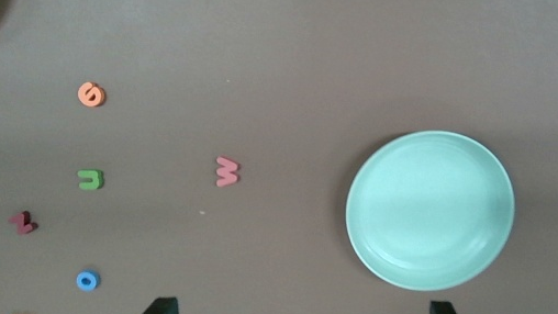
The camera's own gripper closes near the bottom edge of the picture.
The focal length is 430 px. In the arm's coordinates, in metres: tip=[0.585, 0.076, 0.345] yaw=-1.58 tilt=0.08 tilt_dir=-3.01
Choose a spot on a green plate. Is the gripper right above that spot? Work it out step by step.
Green plate: pixel (430, 210)
Where the gripper would land: (319, 149)
Gap right in the picture: about 0.132 m
Gap up in the picture: about -0.077 m
Picture right, in the arm's axes = (cos(yaw), sin(yaw)) = (cos(-1.58), sin(-1.58)) = (-0.009, -1.000)
Picture up, in the arm's axes = (-sin(yaw), cos(yaw)) = (1.000, -0.009)
Move = gap right * picture right + gap up * picture up = 0.132 * (-0.009, -1.000) + (-0.077) * (1.000, -0.009) = (-0.078, -0.131) m
New position = tip + move = (0.585, 0.076) + (-0.078, -0.131) = (0.507, -0.055) m
Distance to move = sqrt((-0.078)^2 + (-0.131)^2) = 0.152 m
Lined up (within 0.02 m)? 0.152 >= 0.02, so no
